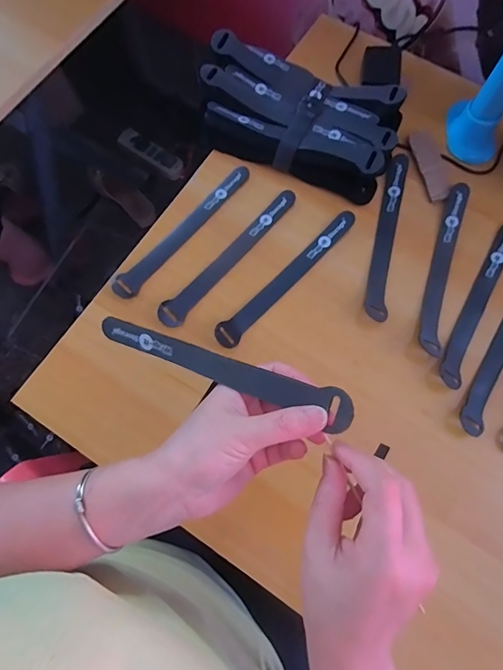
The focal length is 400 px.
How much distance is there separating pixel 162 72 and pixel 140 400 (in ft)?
3.23

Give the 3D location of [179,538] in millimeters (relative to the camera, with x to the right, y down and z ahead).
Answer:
(-70, 199, 387)

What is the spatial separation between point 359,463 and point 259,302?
0.22m

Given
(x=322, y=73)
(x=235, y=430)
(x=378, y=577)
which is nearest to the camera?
(x=378, y=577)

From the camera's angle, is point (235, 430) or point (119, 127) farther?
point (119, 127)

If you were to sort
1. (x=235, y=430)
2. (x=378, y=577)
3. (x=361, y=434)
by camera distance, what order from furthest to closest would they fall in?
(x=361, y=434) → (x=235, y=430) → (x=378, y=577)

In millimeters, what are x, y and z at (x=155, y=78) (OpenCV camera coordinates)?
(-248, -665, 1027)

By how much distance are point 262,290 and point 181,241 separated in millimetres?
104

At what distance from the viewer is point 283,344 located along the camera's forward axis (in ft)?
1.30

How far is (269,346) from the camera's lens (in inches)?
15.53

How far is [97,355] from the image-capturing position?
396 millimetres

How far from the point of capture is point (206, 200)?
0.44m

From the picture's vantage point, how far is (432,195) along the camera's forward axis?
17.68 inches

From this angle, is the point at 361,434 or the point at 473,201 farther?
the point at 473,201

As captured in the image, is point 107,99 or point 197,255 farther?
point 107,99

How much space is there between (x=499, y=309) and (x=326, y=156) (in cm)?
24.0

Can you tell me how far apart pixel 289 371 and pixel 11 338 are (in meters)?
0.71

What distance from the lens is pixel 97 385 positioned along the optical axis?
0.39m

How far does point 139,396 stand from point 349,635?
0.26 m

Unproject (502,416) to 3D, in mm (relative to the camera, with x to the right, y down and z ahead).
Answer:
(238, 77, 376)

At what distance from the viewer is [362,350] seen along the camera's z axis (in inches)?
15.58

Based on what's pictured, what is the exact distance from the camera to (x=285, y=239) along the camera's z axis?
0.43 meters

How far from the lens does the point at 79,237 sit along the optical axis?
0.81m
